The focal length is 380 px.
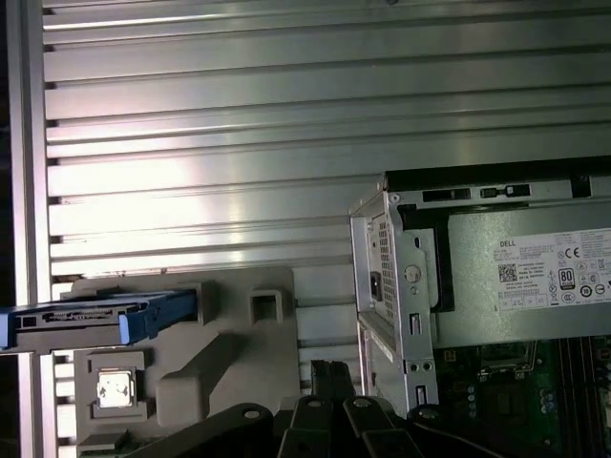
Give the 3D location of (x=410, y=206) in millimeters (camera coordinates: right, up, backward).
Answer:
(58, 15, -208)

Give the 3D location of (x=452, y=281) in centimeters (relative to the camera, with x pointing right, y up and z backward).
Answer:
(8.0, -2.6, -20.5)

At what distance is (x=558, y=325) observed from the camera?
215 millimetres

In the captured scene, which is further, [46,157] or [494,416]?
[46,157]

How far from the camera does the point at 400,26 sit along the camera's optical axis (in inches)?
15.17

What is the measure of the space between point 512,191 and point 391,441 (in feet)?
0.558

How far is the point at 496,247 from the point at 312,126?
226 mm

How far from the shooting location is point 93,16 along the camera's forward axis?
38.6cm

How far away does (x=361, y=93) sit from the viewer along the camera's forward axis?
1.254 feet

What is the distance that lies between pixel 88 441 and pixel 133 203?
0.225 metres

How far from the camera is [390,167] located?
0.379m

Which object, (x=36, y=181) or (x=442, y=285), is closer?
(x=442, y=285)

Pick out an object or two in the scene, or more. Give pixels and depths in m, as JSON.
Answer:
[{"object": "disk", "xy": [77, 320], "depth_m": 0.220}, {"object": "fixture", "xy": [220, 352], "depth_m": 0.316}, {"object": "stickered box", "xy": [516, 286], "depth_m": 0.216}]

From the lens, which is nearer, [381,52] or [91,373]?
[91,373]

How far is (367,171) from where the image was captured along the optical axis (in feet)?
1.243

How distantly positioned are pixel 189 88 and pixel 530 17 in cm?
35.9

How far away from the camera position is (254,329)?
0.366 meters

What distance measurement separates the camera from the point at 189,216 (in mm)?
377
